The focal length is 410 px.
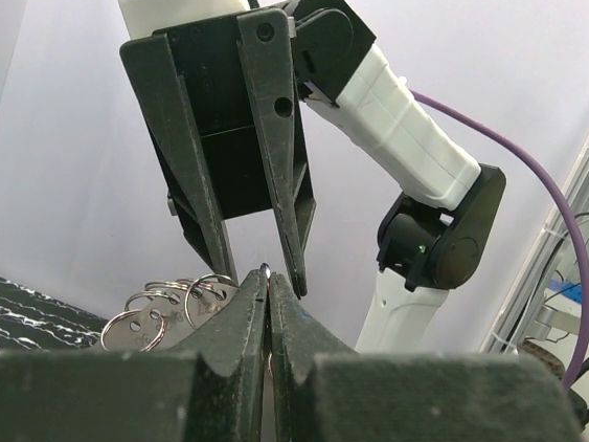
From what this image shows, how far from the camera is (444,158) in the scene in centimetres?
39.0

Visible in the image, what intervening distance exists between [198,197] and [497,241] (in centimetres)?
71.9

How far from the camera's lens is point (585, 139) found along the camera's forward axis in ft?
2.385

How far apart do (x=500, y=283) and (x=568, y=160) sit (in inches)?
9.54

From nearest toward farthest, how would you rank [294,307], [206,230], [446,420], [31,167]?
[446,420] → [294,307] → [206,230] → [31,167]

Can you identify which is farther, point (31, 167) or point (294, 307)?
point (31, 167)

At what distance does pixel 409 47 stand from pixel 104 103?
1.824 feet

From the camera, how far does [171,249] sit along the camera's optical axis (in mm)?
774

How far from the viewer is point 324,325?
3.68 inches

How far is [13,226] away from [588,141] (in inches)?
42.54

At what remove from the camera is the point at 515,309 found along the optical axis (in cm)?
74.6

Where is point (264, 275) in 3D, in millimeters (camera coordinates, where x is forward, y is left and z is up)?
(141, 11, -19)

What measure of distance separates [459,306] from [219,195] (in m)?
0.686

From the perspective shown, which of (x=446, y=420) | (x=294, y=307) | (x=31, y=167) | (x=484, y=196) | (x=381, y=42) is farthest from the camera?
(x=31, y=167)

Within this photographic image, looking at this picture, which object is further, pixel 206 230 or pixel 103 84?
pixel 103 84

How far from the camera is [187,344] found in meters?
0.082

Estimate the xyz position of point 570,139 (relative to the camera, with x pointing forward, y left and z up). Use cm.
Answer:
(72.8, -47.5, 13.9)

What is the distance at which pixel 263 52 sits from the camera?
0.587ft

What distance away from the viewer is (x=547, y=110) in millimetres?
723

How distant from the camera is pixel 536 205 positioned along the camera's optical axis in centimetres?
75.0

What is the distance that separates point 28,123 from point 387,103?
72.6cm

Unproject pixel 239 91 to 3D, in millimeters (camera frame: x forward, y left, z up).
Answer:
(193, 26, 61)

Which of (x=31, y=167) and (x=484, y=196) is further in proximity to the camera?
(x=31, y=167)
